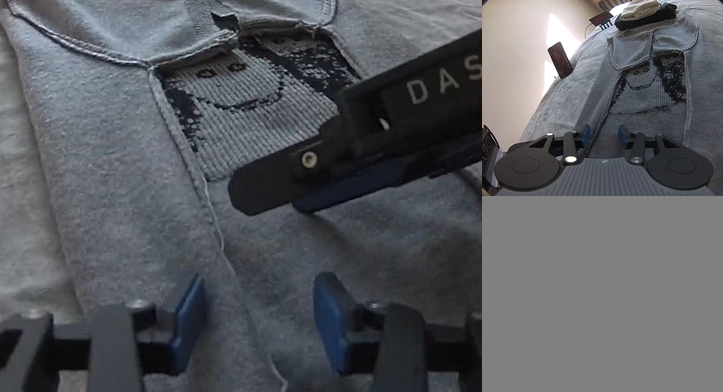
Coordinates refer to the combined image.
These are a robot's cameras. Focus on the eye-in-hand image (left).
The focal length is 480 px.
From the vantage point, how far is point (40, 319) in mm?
91

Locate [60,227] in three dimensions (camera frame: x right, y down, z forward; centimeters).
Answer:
(-7.8, 1.4, 19.6)

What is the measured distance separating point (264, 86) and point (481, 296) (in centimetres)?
18.0

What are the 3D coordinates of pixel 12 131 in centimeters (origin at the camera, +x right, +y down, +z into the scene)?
(-13.3, -3.6, 25.5)

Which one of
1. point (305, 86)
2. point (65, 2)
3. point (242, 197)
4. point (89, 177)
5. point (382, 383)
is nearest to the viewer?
point (382, 383)

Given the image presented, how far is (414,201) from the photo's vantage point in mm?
226

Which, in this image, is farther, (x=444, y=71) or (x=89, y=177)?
(x=89, y=177)

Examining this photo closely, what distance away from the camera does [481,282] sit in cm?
18.9

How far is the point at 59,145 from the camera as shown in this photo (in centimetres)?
22.7

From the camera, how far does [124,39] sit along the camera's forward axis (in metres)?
0.331

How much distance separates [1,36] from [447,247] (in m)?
0.357

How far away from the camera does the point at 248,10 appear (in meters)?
0.375

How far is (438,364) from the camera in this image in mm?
92

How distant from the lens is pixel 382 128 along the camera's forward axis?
0.410 feet

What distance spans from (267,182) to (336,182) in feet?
0.088

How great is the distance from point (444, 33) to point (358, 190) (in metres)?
0.312

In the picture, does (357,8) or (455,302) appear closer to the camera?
(455,302)

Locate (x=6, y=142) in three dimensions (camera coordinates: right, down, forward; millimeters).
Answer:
(-133, -29, 247)

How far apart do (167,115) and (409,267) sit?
0.481ft

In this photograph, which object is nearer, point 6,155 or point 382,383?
point 382,383

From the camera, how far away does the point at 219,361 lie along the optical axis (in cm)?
15.7

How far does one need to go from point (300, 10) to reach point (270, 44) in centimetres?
7.2

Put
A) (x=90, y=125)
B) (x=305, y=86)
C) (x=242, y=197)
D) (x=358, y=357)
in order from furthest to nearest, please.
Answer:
1. (x=305, y=86)
2. (x=90, y=125)
3. (x=242, y=197)
4. (x=358, y=357)
